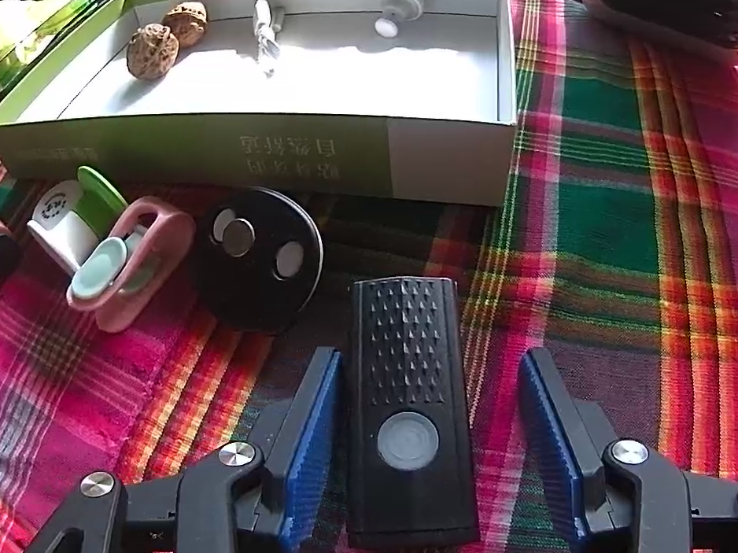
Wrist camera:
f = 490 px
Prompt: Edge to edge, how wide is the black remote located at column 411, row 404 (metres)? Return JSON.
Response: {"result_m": 0.028}

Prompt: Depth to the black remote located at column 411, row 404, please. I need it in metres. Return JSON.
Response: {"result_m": 0.102}

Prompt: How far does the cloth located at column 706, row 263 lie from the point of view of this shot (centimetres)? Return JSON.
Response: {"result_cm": 15.0}

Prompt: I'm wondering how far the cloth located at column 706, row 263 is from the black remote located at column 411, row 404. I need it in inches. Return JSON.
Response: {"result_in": 4.6}

